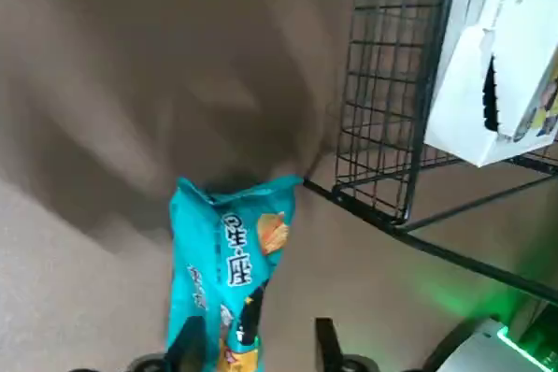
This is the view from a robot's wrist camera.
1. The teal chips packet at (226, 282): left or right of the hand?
left
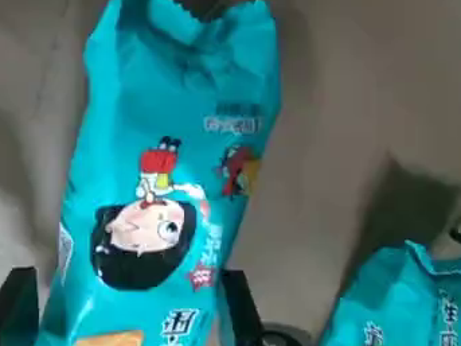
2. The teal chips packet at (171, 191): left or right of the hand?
right
